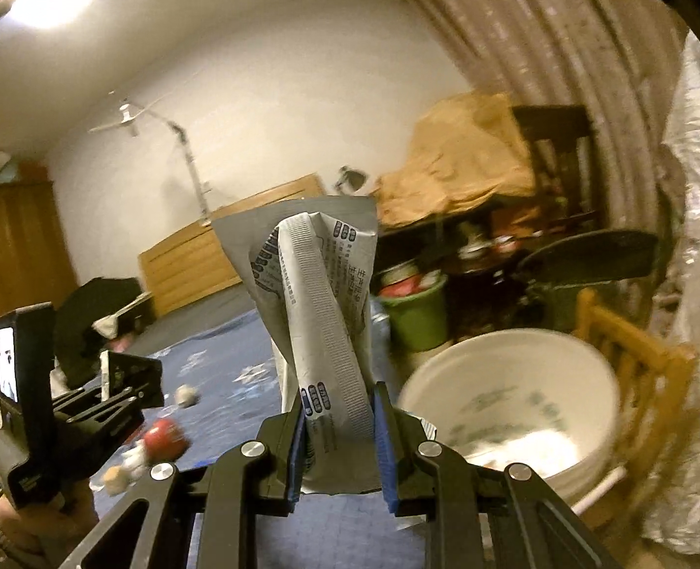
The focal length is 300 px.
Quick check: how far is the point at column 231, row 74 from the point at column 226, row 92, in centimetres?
~16.9 centimetres
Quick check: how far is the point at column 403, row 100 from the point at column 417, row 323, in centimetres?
~158.4 centimetres
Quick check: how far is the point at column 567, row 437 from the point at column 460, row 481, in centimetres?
~42.6 centimetres
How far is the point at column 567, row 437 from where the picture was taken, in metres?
~0.316 metres
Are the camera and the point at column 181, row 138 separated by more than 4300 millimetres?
no
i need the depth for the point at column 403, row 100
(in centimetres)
~187.0 centimetres
